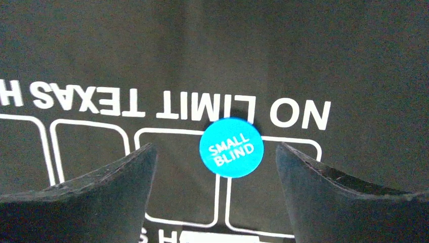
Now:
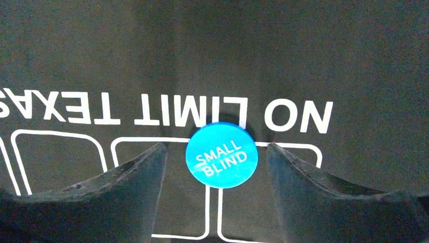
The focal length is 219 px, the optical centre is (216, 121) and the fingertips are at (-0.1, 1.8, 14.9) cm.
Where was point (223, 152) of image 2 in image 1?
[232, 143]
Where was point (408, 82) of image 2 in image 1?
[400, 86]
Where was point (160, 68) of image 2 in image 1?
[180, 67]
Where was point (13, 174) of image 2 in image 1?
[50, 160]
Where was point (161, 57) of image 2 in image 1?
[181, 58]
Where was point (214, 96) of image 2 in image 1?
[226, 94]
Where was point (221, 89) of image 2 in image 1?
[232, 88]
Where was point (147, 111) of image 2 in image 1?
[169, 105]
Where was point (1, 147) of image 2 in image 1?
[41, 134]
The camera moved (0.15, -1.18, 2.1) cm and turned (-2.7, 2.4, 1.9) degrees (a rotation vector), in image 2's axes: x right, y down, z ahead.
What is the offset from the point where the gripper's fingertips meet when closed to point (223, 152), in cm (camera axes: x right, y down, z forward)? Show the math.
Match in image 1: (232, 143)
Lens distortion: small
Without the rotation = (232, 143) rotated by (2.7, -2.4, -1.9) degrees = (223, 132)
Parallax in y = 132 - 152 = -20 px
Pixels from centre = 132 - 121 = 11 px
Depth = (focal length · move down - pixels from centre · move ahead) / parallax = (219 · (-1.18) - 11 · 2.1) / (-20) = (-258.42 - 23.1) / (-20) = -281.52 / (-20) = 14.1 cm
Right of the camera = (x - centre x) · depth / focal length = (223 - 216) · 14.1 / 219 = 0.5 cm
Down from the camera = (y - centre y) · depth / focal length = (152 - 121) · 14.1 / 219 = 2.0 cm
Offset = (right, down, depth) - fingertips = (0.5, 2.0, 14.1) - (-0.1, 1.8, 14.9) = (0.6, 0.2, -0.8) cm
Would the fingertips close on that exact spot? yes
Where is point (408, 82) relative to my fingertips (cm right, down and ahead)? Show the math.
Match in image 1: (400, 86)
Lens distortion: small
Without the rotation = (400, 86) rotated by (2.7, -2.4, -1.9) degrees = (385, 71)
Parallax in x = 385 - 408 = -23 px
Pixels from centre = 385 - 216 = 169 px
Depth = (focal length · move right - pixels from centre · move ahead) / parallax = (219 · 0.15 - 169 · 2.1) / (-23) = (32.85 - 354.9) / (-23) = -322.05 / (-23) = 14.0 cm
Right of the camera ≈ 12.5 cm
Down from the camera ≈ -2.5 cm
Offset = (right, down, depth) - fingertips = (12.5, -2.5, 14.0) - (-0.1, 1.8, 14.9) = (12.6, -4.3, -0.9) cm
Would the fingertips close on that exact spot? no
